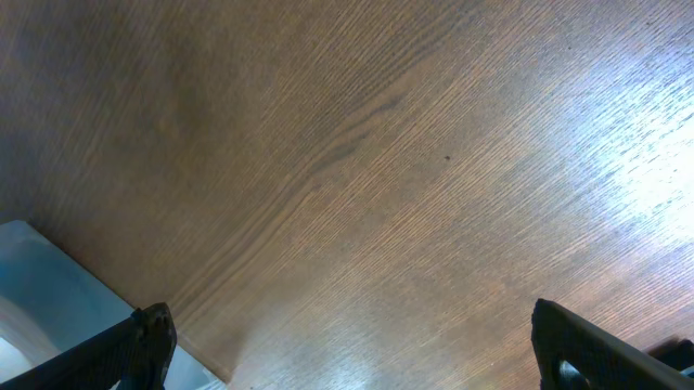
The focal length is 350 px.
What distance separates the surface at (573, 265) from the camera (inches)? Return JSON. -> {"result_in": 11.4}
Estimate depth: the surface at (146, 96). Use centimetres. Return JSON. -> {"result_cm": 29.8}
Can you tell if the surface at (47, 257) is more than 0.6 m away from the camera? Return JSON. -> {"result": false}
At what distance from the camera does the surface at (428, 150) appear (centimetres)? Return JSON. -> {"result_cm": 27.4}
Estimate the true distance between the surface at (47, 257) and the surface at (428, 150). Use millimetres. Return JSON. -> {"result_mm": 388}
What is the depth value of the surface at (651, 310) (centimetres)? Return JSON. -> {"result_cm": 29.1}
